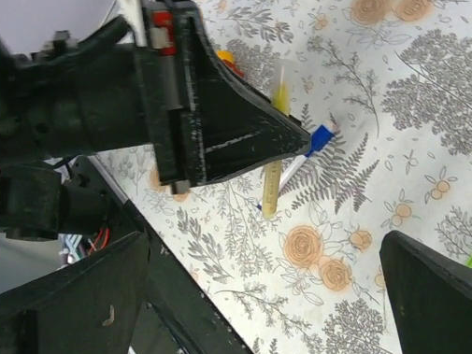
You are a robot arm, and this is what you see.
How far forward is the pale yellow pen, measured from the fingertips along where the gripper points? (Unit: mm) Answer: About 119 millimeters
Give the lateral move that would center the gripper on the pale yellow pen. (Unit: mm) Answer: Right by 3 millimeters
